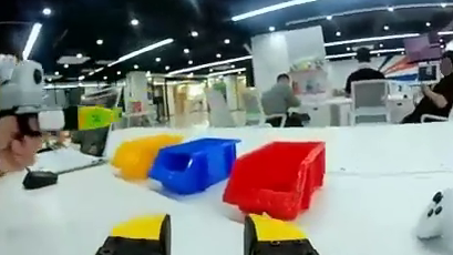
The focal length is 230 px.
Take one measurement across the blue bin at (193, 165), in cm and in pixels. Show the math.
Actual size ≈ 18.4 cm
Edge pixels: (150, 177), (235, 156)
Size in pixels = √((235 - 150)² + (177 - 156)²) = 88 px
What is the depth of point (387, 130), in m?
0.687
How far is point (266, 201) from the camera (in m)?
0.287
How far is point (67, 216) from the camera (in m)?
0.312
